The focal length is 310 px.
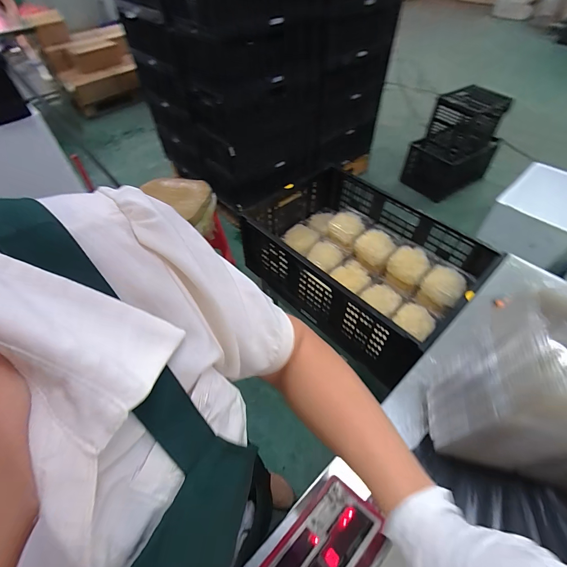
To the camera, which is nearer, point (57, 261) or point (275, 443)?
point (57, 261)

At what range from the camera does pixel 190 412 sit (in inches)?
8.74

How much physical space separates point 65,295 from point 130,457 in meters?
0.106

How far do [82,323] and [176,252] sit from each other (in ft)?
0.228

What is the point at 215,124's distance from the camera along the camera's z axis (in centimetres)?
151.0

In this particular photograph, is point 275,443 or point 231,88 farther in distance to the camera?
point 231,88

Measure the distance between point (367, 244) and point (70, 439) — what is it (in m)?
0.880

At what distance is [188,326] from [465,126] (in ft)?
8.192

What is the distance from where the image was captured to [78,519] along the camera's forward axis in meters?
0.154

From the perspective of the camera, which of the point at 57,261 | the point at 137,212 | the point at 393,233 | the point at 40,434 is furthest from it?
the point at 393,233

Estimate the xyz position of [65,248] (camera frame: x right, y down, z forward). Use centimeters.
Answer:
(-12.4, -2.0, 17.8)

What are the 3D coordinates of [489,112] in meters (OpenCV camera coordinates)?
(1.242, -1.031, 1.887)

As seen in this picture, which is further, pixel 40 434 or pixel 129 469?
pixel 129 469

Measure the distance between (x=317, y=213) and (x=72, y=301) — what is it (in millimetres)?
991

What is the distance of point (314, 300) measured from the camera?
2.760 ft

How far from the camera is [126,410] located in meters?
0.157

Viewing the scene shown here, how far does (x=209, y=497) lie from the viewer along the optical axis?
231 mm

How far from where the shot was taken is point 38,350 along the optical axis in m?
0.142

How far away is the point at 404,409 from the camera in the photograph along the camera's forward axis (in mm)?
549

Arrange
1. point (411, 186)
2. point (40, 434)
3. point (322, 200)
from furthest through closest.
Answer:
point (411, 186) > point (322, 200) > point (40, 434)

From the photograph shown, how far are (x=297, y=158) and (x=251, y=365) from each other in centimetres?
145.0

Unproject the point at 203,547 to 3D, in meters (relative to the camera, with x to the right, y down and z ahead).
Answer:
(-0.060, 0.200, 0.237)

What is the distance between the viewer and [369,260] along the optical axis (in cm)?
93.3
